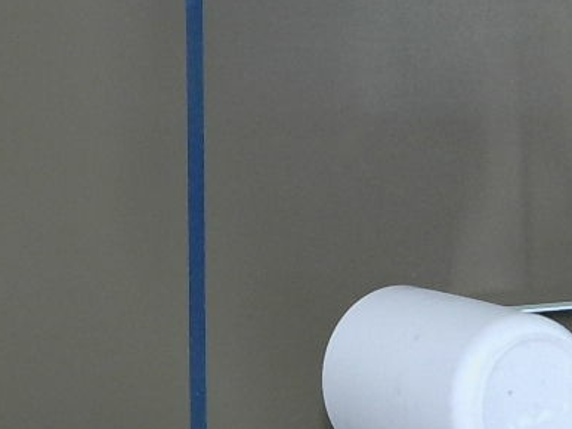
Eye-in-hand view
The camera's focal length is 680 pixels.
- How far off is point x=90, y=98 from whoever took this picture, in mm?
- 401 millimeters
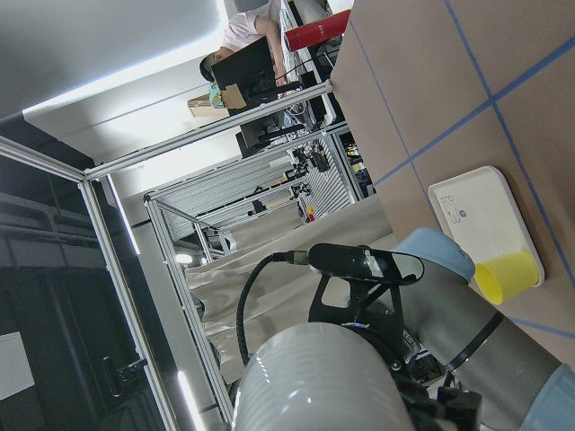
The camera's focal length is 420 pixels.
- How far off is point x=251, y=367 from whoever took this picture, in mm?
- 264 millimeters
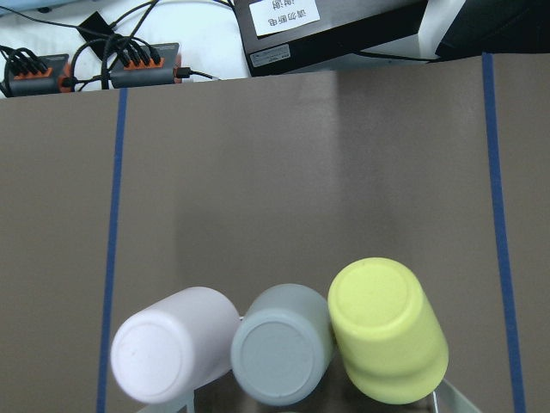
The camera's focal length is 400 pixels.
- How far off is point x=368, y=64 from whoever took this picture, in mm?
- 534 millimeters
